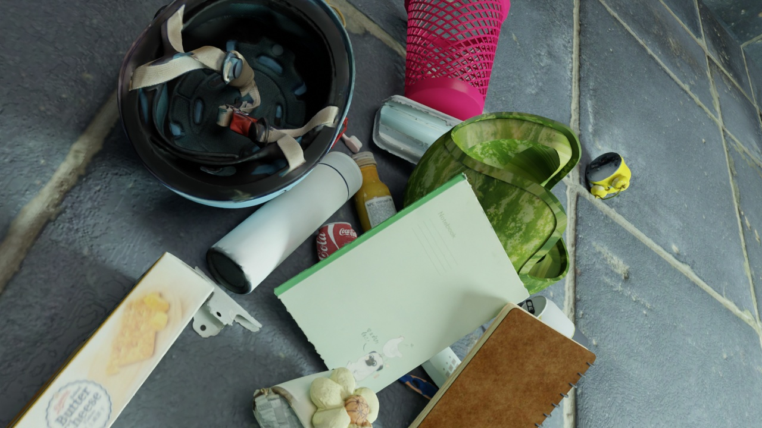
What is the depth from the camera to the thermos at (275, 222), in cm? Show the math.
Edge pixels: (216, 281), (358, 167)
Actual span across the view ≈ 22.3 cm
Span in pixels = √((358 - 216)² + (281 - 167)²) = 182 px
Focal length ≈ 550 px
Distance from the camera = focal length × actual span / span in pixels = 550 × 22.3 / 182 = 67.4 cm
